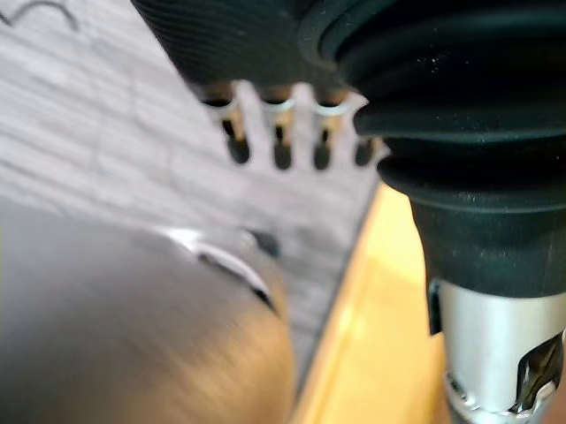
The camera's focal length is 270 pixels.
From the viewpoint of this photo, the surface at (62, 240) is 0.09 metres away.
The surface at (359, 315) is at a depth of 0.37 metres.
Seen from the camera, the surface at (3, 247) lies at a depth of 0.08 metres.
Measured from the camera, the surface at (215, 155) is 0.55 metres away.
Measured from the camera, the surface at (310, 296) sits behind the surface at (211, 311) by 0.44 metres.
The distance between the lens and the surface at (355, 76) is 0.07 metres.
Measured point to point, the surface at (215, 155) and the surface at (355, 76) are 0.53 metres apart.
